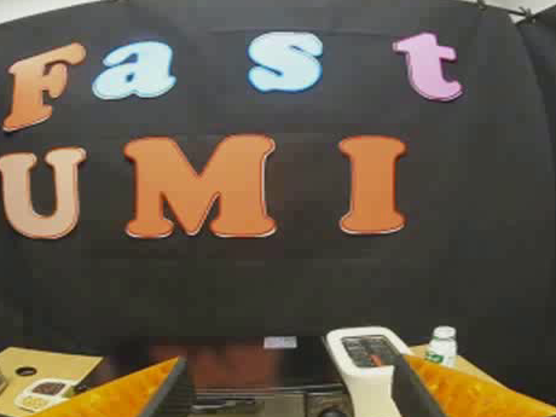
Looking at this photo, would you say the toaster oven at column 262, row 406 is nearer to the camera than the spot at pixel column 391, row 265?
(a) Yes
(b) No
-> a
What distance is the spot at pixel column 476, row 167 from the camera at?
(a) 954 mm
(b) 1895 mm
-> a
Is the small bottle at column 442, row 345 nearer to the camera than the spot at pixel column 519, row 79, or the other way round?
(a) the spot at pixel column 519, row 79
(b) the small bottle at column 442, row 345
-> b
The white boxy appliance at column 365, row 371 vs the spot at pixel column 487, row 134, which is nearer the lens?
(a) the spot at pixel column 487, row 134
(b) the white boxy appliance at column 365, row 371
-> b
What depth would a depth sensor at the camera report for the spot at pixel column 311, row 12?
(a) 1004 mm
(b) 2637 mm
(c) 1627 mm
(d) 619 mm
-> a
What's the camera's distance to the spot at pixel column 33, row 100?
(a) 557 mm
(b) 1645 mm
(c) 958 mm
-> c
